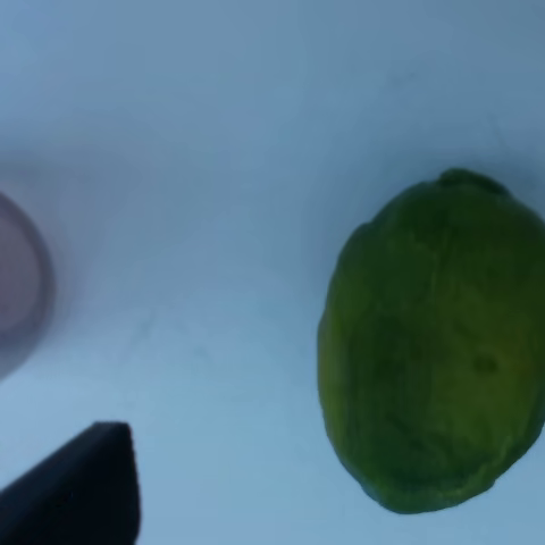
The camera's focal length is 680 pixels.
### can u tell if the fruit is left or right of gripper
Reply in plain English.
Confirmed: right.

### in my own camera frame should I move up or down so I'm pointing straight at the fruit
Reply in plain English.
Head up to aim at the fruit.

